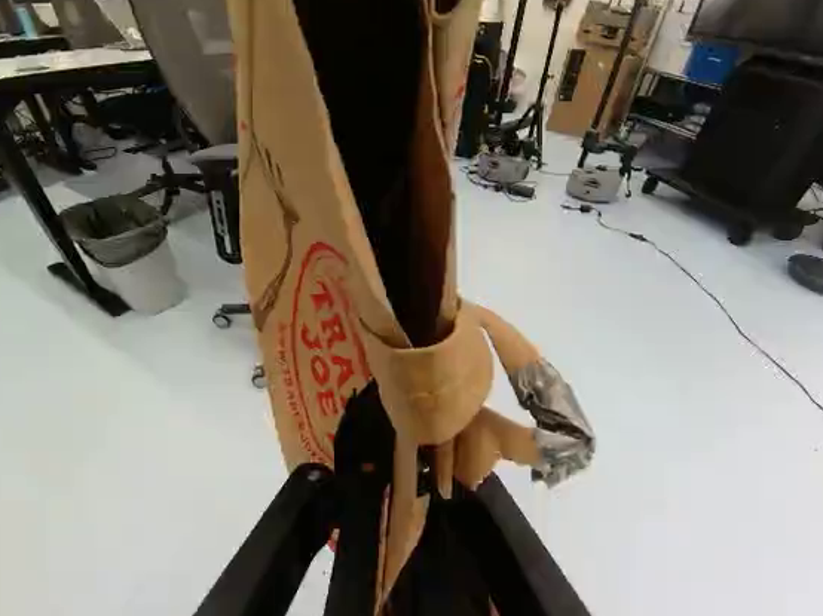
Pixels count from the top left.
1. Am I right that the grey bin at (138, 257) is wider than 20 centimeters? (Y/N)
Y
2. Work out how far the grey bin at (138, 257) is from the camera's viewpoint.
126.8 centimeters
